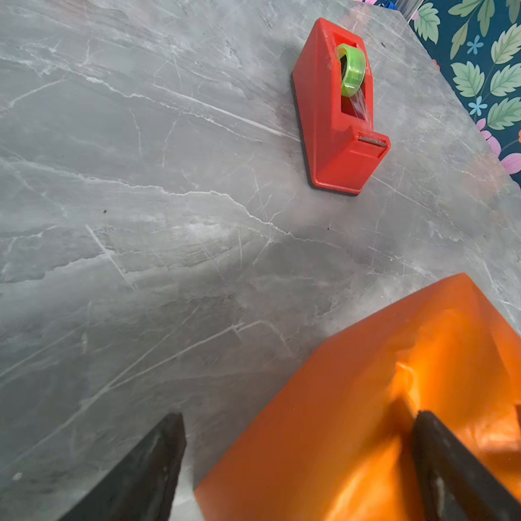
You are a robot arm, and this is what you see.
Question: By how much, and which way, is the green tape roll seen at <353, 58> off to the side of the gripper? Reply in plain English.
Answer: Just about 5.5 cm to the right.

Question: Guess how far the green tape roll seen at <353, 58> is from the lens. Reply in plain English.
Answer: About 27.6 cm from the camera.

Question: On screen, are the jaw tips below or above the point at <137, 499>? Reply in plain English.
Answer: The jaw tips appear above the point at <137, 499> in the image.

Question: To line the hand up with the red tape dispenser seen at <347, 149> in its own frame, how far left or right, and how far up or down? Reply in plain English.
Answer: Move the gripper 4.5 cm to the right and 5.7 cm up.

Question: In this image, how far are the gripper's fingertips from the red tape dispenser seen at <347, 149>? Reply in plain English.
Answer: Around 22.2 cm, I'd say.

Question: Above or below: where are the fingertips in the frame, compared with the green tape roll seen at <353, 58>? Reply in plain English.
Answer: The fingertips appear below the green tape roll seen at <353, 58> in the frame.

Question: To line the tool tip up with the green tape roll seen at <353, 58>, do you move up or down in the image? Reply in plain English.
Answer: Shift up.

